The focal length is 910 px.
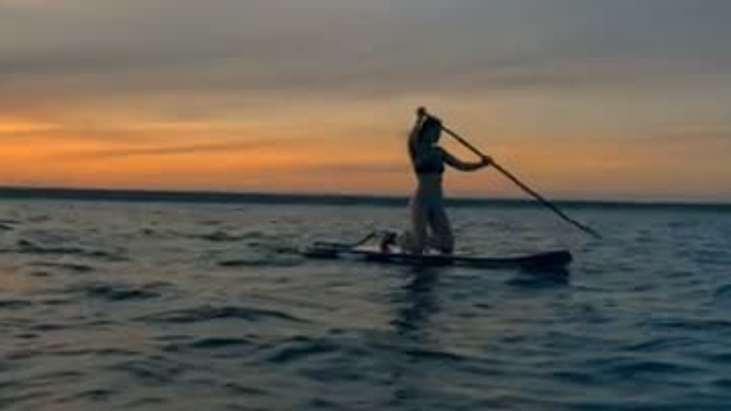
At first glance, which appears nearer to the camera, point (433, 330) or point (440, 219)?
point (433, 330)

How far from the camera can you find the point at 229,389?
846cm

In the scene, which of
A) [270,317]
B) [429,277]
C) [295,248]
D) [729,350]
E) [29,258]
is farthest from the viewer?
[295,248]

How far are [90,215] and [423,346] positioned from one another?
6765cm

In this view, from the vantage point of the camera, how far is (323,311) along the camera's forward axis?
46.0 ft

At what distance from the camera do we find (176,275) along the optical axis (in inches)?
813

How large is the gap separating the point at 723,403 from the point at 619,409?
1005mm

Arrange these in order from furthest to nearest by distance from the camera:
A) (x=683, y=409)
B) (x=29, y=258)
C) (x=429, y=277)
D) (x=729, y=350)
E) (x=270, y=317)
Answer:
(x=29, y=258) > (x=429, y=277) > (x=270, y=317) > (x=729, y=350) > (x=683, y=409)

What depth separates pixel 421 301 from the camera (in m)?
15.0

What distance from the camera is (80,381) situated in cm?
876

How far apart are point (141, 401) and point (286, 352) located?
9.07ft

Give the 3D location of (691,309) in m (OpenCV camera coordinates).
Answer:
(5.30, 1.71, 14.53)

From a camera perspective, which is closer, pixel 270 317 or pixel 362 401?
pixel 362 401

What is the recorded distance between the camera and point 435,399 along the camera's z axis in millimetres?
7891

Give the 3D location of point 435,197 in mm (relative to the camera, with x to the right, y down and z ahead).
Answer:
(1567, -177, 20213)

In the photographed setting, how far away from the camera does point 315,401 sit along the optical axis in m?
7.93

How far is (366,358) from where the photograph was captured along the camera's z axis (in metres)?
10.00

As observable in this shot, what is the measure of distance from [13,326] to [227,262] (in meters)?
11.9

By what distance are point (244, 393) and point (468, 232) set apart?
136ft

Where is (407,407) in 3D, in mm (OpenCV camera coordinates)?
(351, 1669, 7606)

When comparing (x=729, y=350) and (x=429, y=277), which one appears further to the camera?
(x=429, y=277)

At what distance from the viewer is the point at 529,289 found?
1721 centimetres

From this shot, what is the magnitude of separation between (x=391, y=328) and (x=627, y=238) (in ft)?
115
